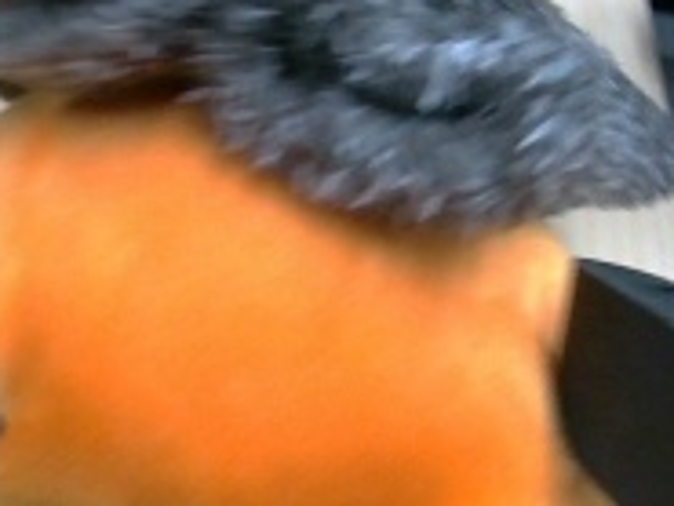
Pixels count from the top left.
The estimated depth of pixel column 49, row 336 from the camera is 85 mm.
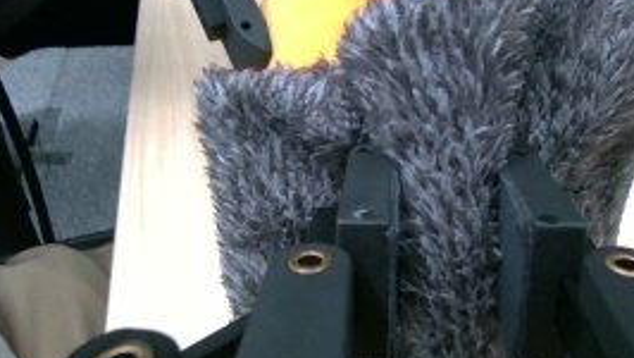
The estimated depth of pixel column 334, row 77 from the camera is 91 mm.
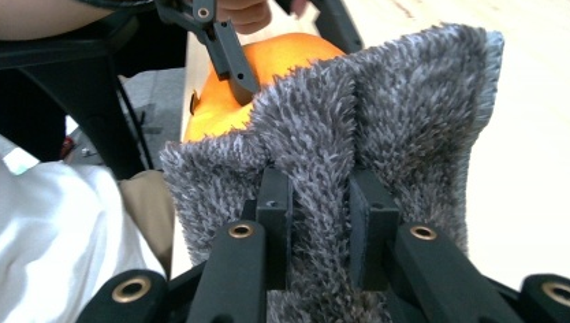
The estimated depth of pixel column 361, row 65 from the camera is 84 mm.
